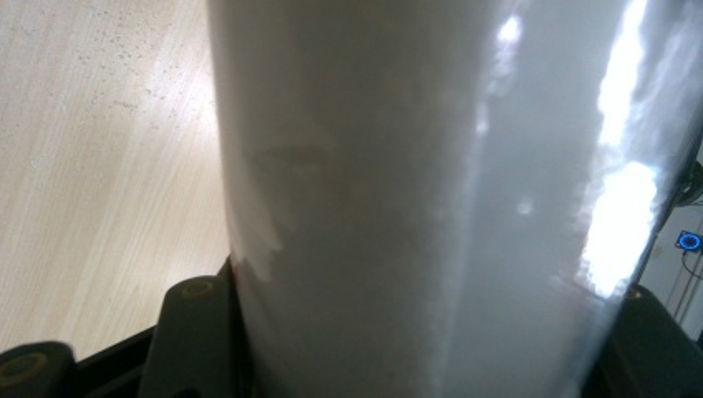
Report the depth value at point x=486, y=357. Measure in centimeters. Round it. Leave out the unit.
6
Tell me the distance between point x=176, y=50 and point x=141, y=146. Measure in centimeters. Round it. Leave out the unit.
7
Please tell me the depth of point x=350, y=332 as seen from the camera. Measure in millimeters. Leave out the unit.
62
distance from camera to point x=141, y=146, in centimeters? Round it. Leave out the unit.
23
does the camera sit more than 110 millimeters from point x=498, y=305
Nope
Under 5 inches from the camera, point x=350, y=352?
Yep
